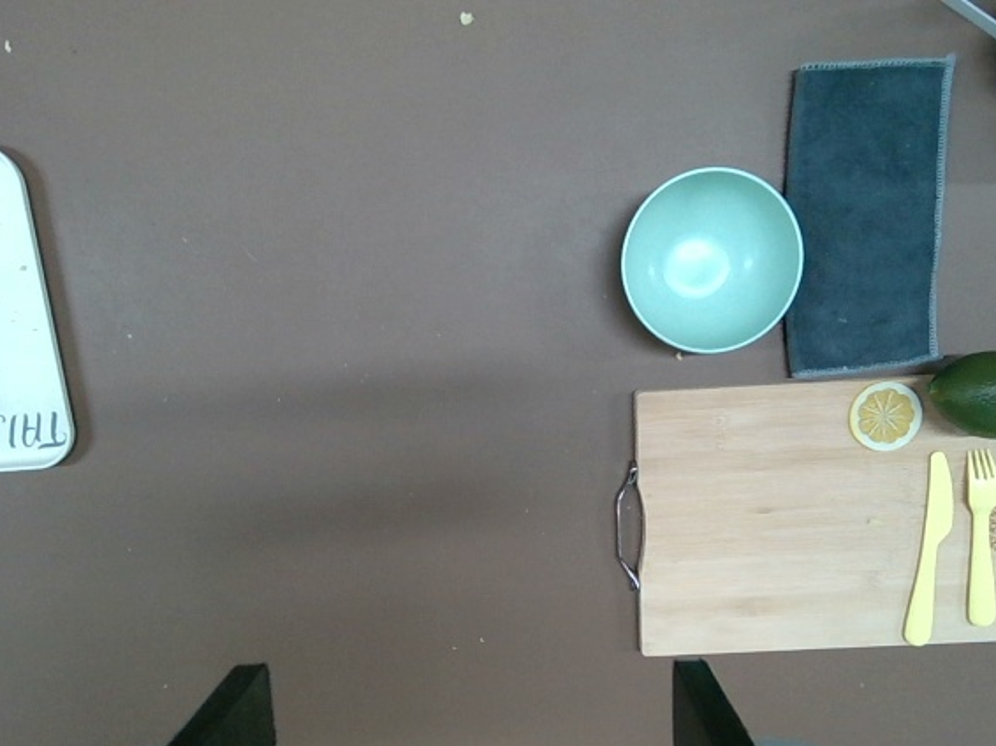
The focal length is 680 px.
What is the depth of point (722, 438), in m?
0.568
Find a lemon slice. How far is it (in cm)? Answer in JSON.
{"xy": [886, 417], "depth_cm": 55.9}
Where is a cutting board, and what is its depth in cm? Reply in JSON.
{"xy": [783, 528], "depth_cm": 58.1}
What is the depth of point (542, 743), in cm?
63.0
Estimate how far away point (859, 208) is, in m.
0.537
